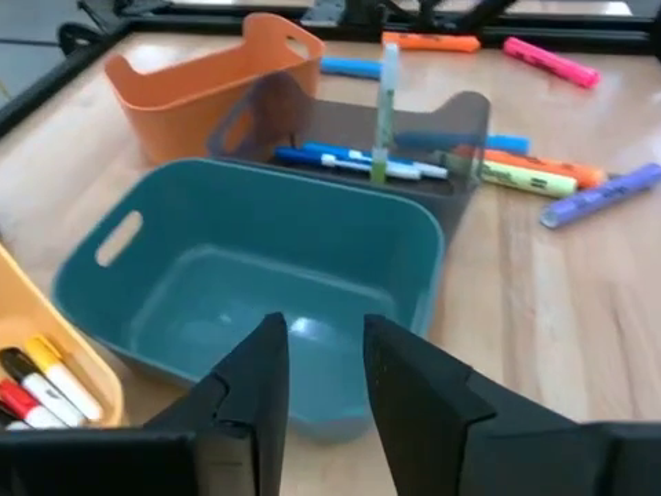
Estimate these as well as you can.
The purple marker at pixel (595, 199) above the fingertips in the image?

Yes.

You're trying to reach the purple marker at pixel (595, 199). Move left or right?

Pretty sure it's right.

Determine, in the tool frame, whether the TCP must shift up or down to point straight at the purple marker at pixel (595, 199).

It's down in the gripper's frame.

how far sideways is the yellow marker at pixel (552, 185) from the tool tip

Maybe 21.7 cm to the right.

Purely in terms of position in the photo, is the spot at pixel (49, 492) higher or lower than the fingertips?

In the photo, the spot at pixel (49, 492) appears lower than the fingertips.

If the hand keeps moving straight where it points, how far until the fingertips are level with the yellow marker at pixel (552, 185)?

27.1 cm ahead.

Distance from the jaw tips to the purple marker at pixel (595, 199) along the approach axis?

About 25.5 cm.

